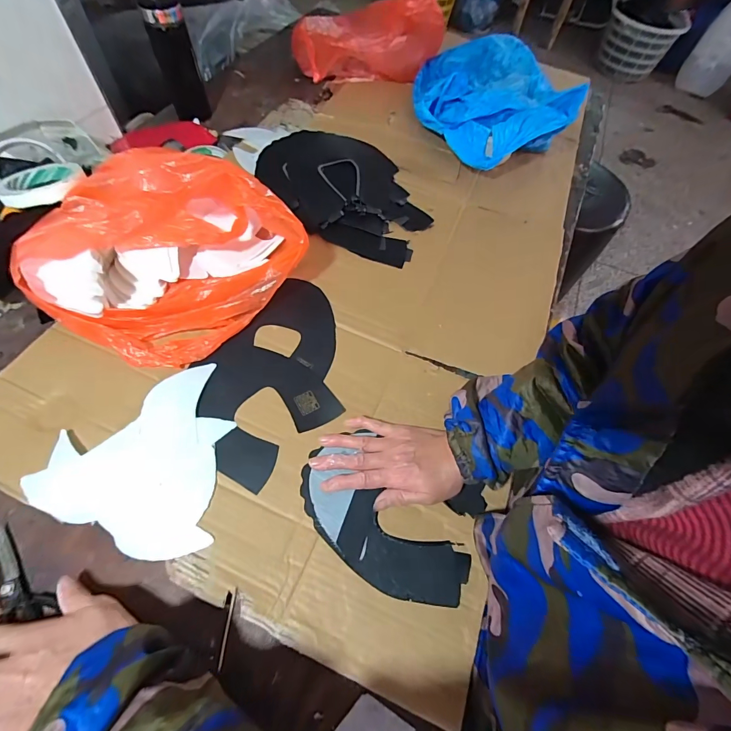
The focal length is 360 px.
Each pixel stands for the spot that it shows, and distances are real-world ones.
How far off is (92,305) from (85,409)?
13.0 cm

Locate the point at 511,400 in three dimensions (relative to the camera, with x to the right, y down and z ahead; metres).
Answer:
(0.158, 0.038, 0.391)

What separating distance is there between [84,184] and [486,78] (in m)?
0.793

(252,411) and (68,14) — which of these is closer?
(252,411)

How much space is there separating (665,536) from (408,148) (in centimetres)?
78.6

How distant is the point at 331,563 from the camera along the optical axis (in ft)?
1.266

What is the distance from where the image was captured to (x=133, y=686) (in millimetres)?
246

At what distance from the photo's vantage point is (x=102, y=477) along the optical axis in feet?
1.298

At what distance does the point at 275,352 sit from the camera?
507 millimetres

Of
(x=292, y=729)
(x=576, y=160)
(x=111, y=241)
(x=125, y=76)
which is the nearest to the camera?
(x=292, y=729)

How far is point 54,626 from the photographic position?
299 mm

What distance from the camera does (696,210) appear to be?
1636 millimetres

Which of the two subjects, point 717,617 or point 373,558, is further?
point 373,558

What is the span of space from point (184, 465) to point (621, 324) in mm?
478

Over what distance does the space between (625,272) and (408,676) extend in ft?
5.255

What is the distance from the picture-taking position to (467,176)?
733mm

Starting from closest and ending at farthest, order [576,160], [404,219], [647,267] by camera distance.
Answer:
[404,219]
[576,160]
[647,267]

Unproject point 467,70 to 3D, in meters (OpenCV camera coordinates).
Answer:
(0.224, -0.645, 0.791)

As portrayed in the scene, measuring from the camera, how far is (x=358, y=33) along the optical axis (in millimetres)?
791

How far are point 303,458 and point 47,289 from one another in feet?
1.221

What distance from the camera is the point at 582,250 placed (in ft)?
3.327

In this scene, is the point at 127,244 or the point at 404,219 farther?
the point at 404,219

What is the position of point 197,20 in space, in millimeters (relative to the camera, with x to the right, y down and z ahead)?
(-530, -1088, 1138)
